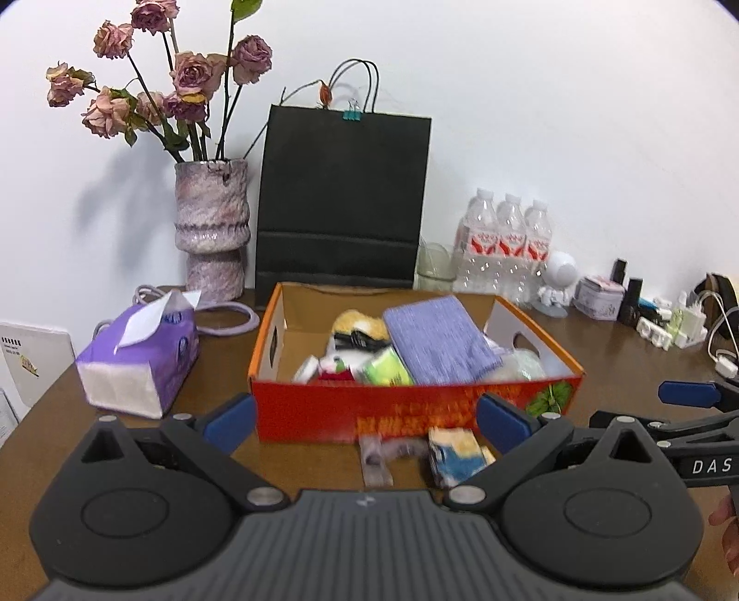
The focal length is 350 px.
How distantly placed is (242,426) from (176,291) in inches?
10.14

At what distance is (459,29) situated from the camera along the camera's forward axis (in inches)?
18.98

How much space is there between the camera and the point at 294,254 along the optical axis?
0.524m

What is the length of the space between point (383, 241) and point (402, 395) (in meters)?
0.307

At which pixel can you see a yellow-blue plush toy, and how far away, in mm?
(454, 450), 274 mm

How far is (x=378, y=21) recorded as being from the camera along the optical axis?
0.471m

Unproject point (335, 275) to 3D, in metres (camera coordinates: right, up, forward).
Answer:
(-0.049, 0.057, 0.544)

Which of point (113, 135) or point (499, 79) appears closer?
point (113, 135)

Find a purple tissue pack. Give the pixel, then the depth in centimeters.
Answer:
(138, 357), 26.5 centimeters

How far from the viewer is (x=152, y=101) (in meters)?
0.384

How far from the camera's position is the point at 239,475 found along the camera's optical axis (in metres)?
0.065

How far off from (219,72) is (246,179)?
19.4cm

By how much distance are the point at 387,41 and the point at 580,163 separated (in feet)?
1.563

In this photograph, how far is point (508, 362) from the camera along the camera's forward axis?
1.099 ft

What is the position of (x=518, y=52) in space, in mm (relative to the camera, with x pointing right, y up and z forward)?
(308, 524, 501)

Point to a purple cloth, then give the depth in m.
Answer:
(439, 342), 0.369 m

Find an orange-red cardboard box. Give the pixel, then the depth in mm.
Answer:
(323, 411), 278 mm

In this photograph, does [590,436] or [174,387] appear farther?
[174,387]

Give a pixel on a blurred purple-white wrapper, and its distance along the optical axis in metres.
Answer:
(376,455), 0.280 metres

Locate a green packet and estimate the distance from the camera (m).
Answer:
[386,368], 0.331 m

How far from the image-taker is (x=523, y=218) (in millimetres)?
637

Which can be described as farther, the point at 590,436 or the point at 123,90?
the point at 123,90

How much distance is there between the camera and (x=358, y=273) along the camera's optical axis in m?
0.546
